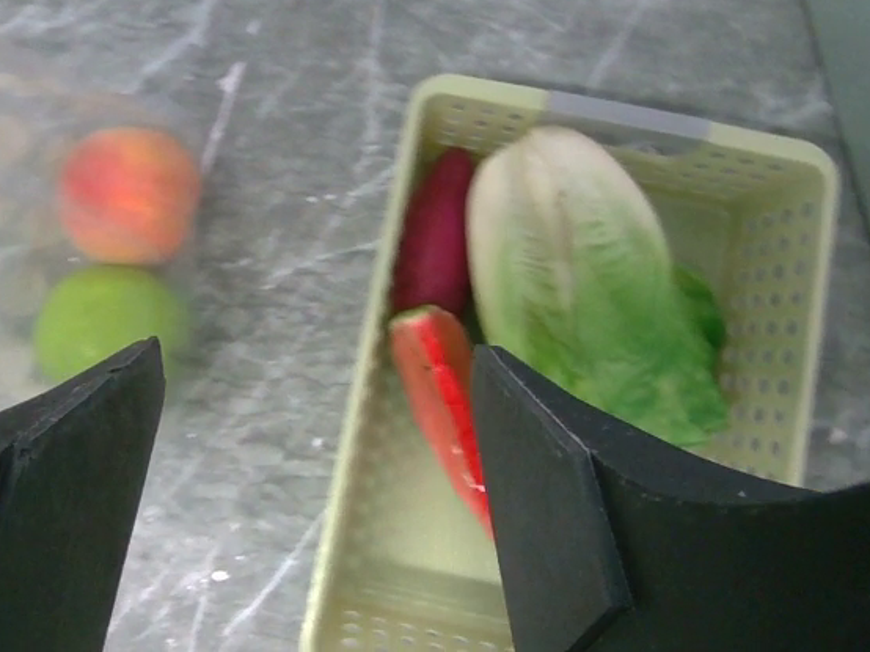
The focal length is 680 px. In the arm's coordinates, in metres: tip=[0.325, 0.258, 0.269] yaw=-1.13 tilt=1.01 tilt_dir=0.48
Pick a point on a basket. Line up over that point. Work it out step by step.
Basket: at (740, 184)
Going straight down, the gripper lands at: (358, 361)
Offset right in the image ≈ 0.207 m
Offset up in the image ≈ 0.094 m
Image right, in the arm's axes = (cos(yaw), sin(yaw)) = (cos(-1.13), sin(-1.13)) = (0.427, -0.904)
Image up, in the arm's axes = (-sin(yaw), cos(yaw)) = (0.904, 0.427)
Move = offset right * image right + offset up * image up = 0.207 * (0.427, -0.904) + 0.094 * (0.904, 0.427) = (0.173, -0.147) m
New position = tip + move = (0.325, 0.258) + (0.173, -0.147) = (0.498, 0.111) m
Distance to move = sqrt(0.173^2 + (-0.147)^2) = 0.227 m
Lined up already (within 0.02 m)? 0.227 >= 0.02, so no
